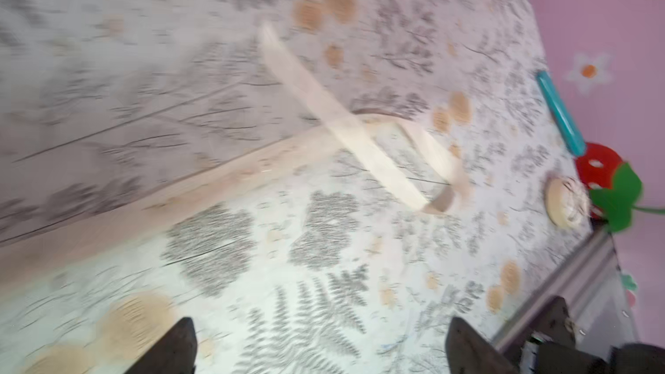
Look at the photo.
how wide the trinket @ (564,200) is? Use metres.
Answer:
0.064 m.
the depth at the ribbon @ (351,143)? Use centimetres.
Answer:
26.8 cm.
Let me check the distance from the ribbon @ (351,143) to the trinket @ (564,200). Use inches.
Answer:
13.0 in.
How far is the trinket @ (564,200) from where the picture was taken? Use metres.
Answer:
0.394 m.
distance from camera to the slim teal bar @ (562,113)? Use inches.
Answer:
17.8 in.
